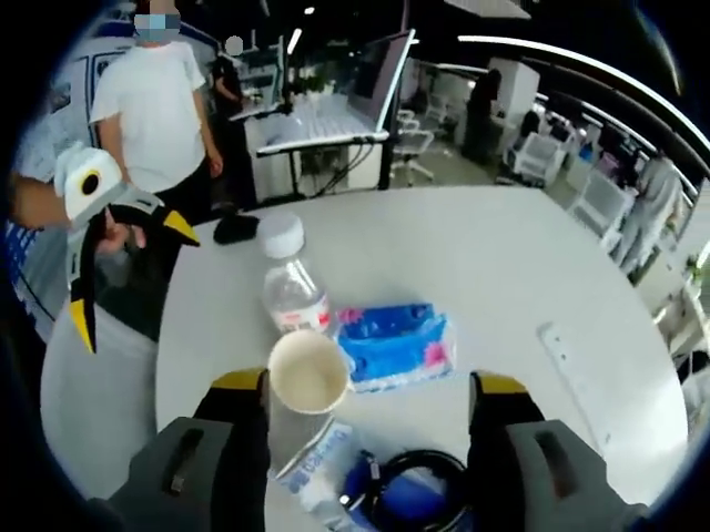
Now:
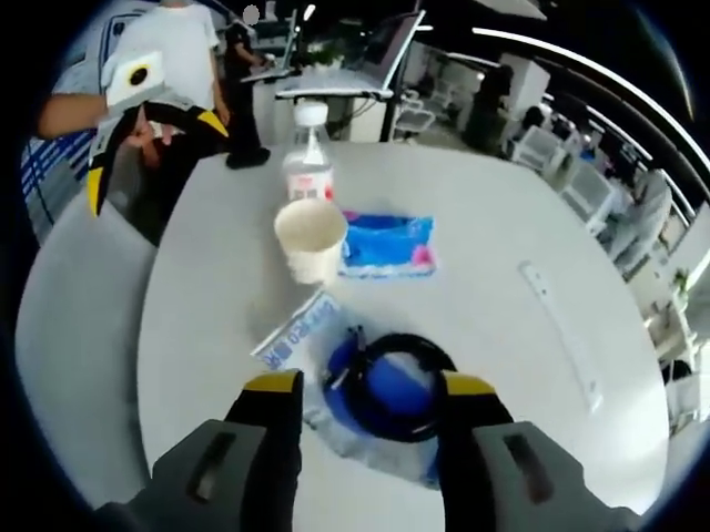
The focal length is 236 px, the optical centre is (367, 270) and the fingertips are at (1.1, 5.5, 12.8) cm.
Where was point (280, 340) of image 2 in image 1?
[297, 470]
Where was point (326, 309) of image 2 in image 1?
[337, 437]
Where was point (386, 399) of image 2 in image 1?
[403, 510]
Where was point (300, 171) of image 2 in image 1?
[286, 308]
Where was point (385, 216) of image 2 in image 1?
[392, 307]
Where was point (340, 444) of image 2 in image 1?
out of view
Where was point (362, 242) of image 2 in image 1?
[368, 353]
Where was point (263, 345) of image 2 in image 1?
[282, 472]
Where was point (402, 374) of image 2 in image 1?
[416, 485]
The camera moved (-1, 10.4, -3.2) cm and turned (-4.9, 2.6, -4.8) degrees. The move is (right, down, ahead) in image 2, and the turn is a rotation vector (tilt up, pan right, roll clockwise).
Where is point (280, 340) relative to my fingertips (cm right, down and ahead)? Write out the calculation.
Match in image 1: (297, 470)
Lens distortion: too large to triangulate
Depth by eye ≈ 19.6 cm
Right of the camera ≈ -7.9 cm
Down from the camera ≈ 6.4 cm
Offset = (right, down, depth) - fingertips = (-7.9, 6.4, 19.6) - (1.1, 5.5, 12.8) = (-9.0, 0.9, 6.8) cm
Between the fingers? no
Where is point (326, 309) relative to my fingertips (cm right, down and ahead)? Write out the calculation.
Match in image 1: (337, 437)
Lens distortion: too large to triangulate
Depth by eye ≈ 22.8 cm
Right of the camera = (x - centre x) × depth / focal length = (326 - 367) × 22.8 / 236 = -4.0 cm
Down from the camera = (y - centre y) × depth / focal length = (309 - 270) × 22.8 / 236 = 3.8 cm
Offset = (right, down, depth) - fingertips = (-4.0, 3.8, 22.8) - (1.1, 5.5, 12.8) = (-5.1, -1.7, 10.0) cm
Between the fingers? no
